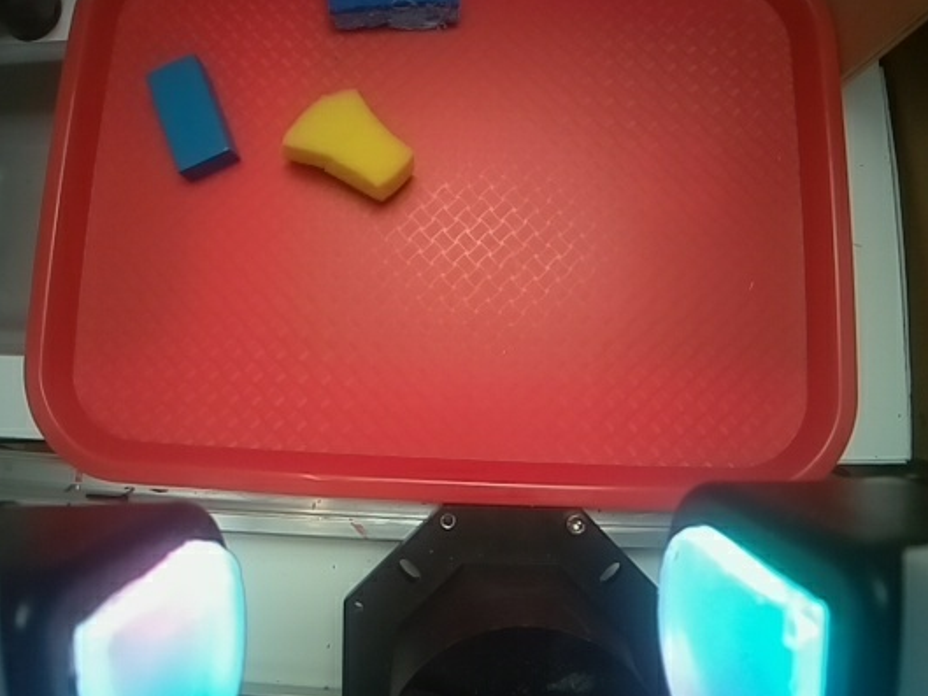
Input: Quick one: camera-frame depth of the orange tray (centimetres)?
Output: 28.9 cm.
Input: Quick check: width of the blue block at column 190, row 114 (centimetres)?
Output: 3.0 cm.
